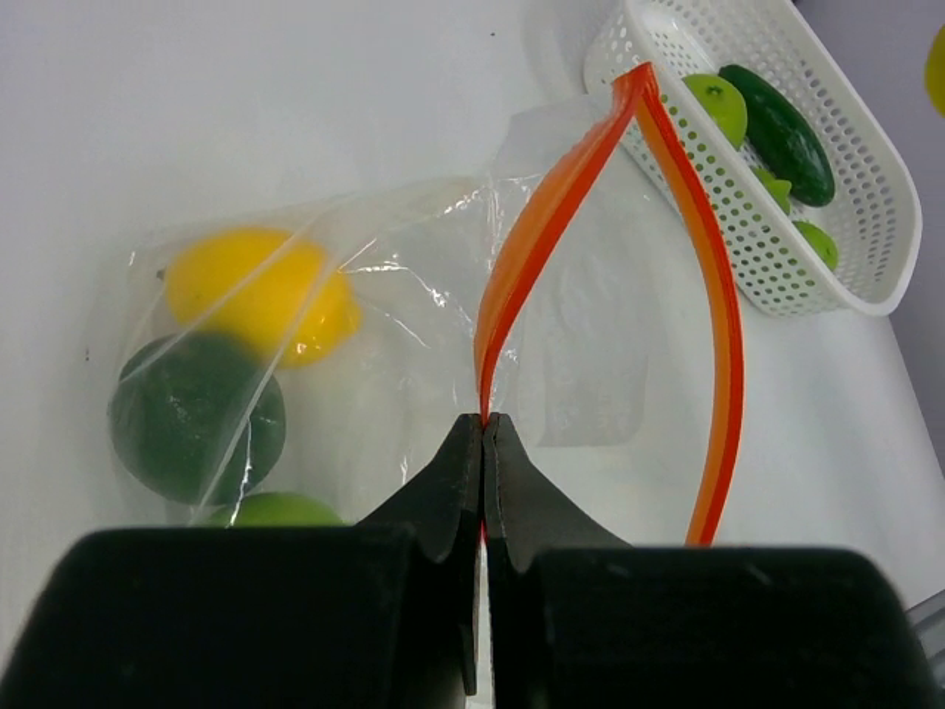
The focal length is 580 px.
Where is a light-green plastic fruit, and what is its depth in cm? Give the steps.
Location: (716, 95)
Edge pixels: (701, 74), (746, 132)
Apparent size = sqrt((746 - 701)^2 + (132 - 74)^2) = 73 px
Actual size ≈ 5.8 cm
Distance = focal length * actual size / apparent size = 580 * 5.8 / 73 = 46.1 cm
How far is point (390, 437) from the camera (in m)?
0.33
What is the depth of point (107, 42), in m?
0.31
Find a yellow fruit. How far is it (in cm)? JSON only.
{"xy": [260, 309], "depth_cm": 26.7}
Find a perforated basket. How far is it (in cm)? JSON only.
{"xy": [687, 37], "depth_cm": 57.9}
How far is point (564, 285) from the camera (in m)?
0.42
